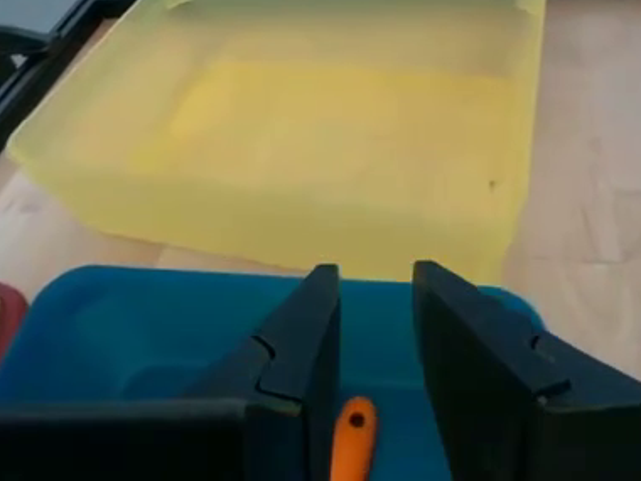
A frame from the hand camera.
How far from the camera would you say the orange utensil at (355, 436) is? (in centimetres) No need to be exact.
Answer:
21 cm
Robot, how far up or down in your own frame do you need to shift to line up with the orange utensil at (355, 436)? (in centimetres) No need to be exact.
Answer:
11 cm down
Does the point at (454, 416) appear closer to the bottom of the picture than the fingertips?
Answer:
yes
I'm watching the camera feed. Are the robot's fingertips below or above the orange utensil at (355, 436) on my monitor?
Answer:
above
